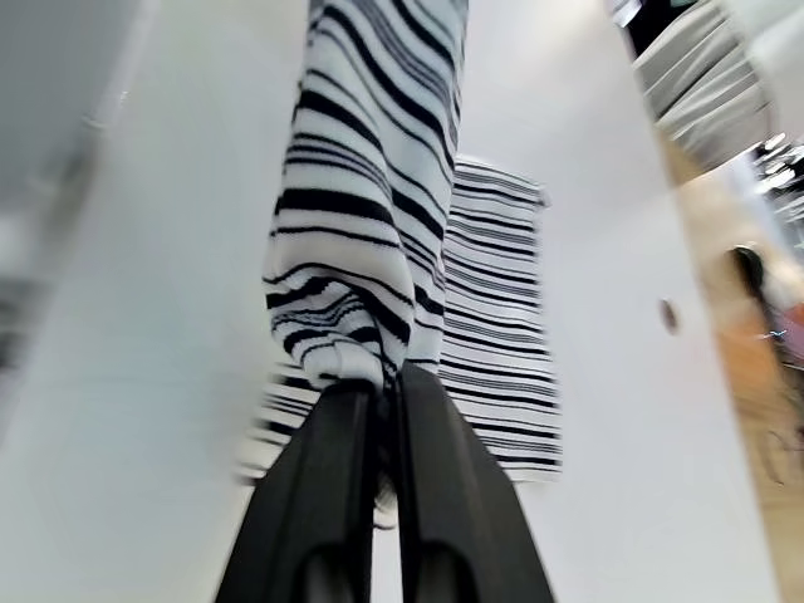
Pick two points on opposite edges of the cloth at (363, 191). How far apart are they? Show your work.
True span ≈ 5.2 cm
Opposite edges: (281, 184), (450, 199)
Apparent span = √((450 - 281)² + (199 - 184)²) = 170 px
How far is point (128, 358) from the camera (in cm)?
16.5
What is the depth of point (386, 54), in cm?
10.7
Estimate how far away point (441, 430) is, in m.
0.070
